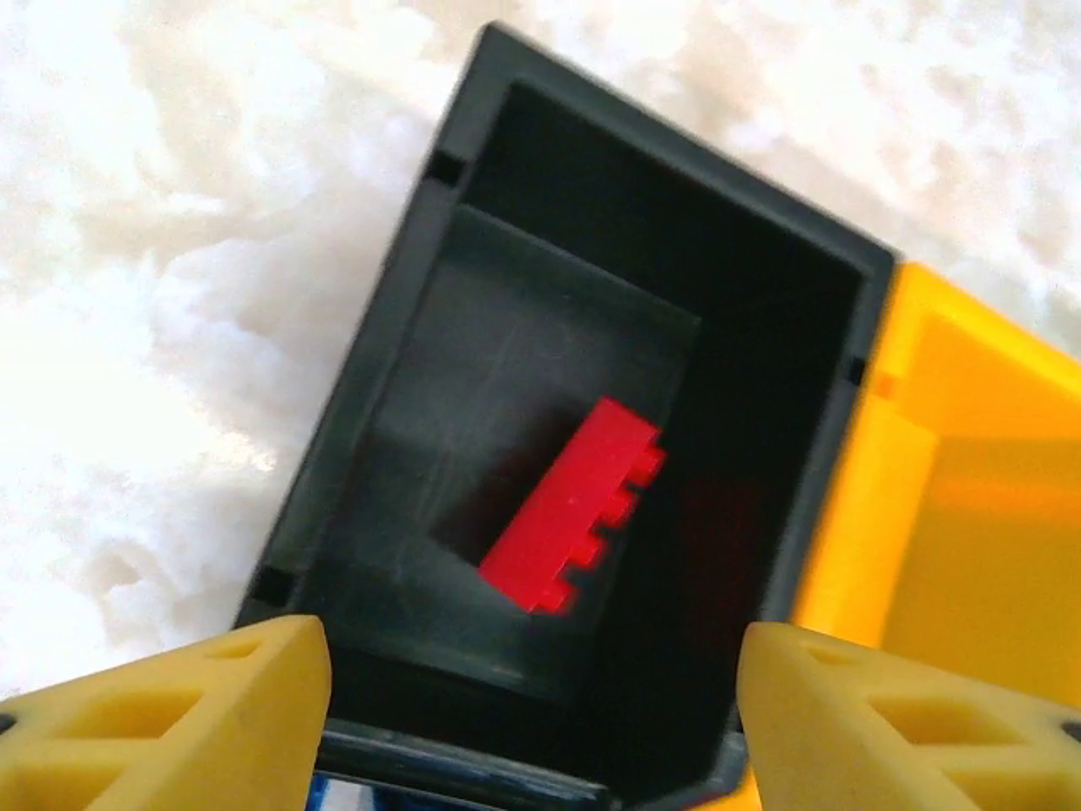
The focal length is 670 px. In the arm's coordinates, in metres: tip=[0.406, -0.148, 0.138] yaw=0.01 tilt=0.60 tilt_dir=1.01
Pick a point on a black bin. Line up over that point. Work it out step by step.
Black bin: pixel (394, 321)
Going straight down, the gripper lands at: (400, 533)
Offset right in the image ~ -0.013 m
Offset up in the image ~ 0.054 m
Image right, in the arm's axes = (cos(yaw), sin(yaw)) = (cos(0.01), sin(0.01)) = (1.000, 0.010)
Image up, in the arm's axes = (-sin(yaw), cos(yaw)) = (-0.010, 1.000)
Move = offset right * image right + offset up * image up = -0.013 * (1.000, 0.010) + 0.054 * (-0.010, 1.000) = (-0.014, 0.054) m
New position = tip + move = (0.406, -0.148) + (-0.014, 0.054) = (0.392, -0.094) m
Length of the move = sqrt((-0.014)**2 + 0.054**2) = 0.056 m
Lined up before the move (within 0.02 m)? 0.056 >= 0.02, so no
